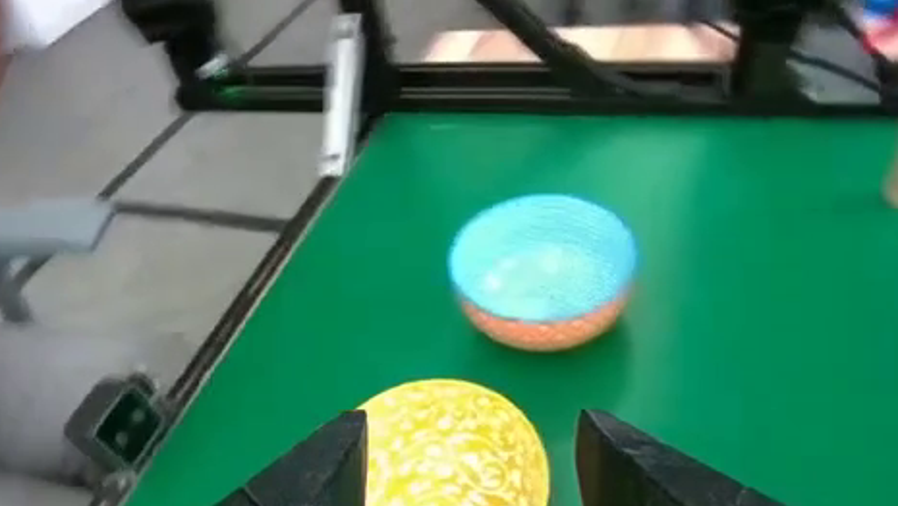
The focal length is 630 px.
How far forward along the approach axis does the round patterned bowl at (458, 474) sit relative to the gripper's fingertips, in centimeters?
22.0 centimeters
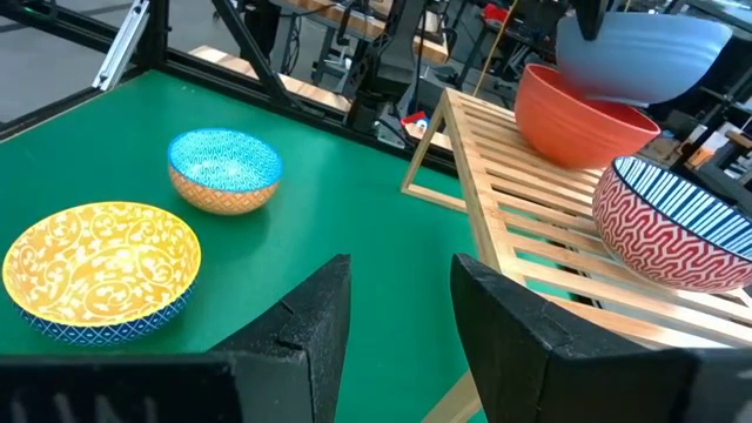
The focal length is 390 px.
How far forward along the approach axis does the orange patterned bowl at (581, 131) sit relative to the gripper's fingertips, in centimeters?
27.7 centimeters
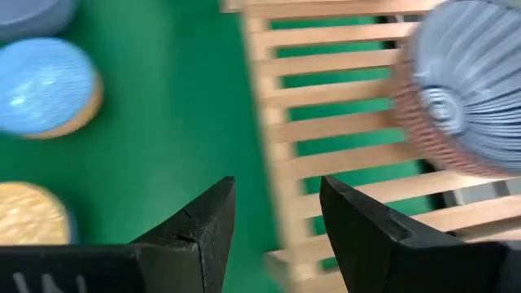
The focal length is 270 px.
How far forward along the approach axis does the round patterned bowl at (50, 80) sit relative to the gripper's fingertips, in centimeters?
22.4 centimeters
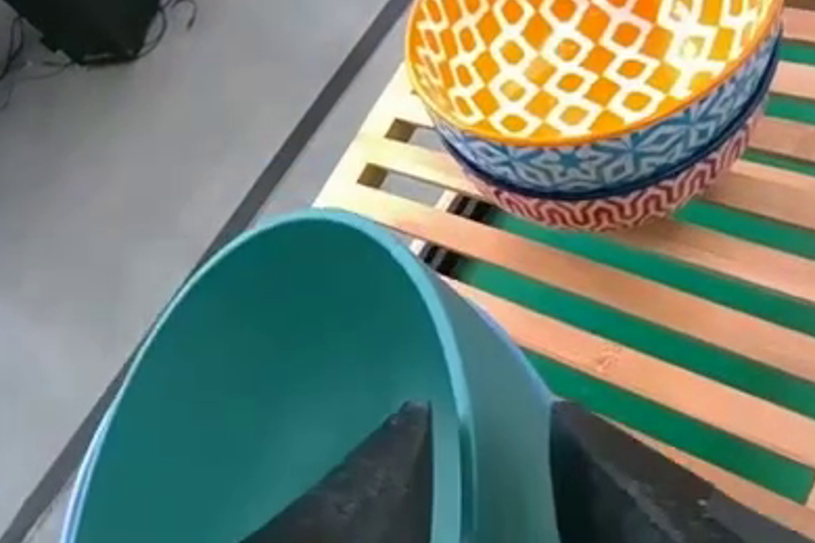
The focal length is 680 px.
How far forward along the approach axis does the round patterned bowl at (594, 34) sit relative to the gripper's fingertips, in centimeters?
18.5 centimeters
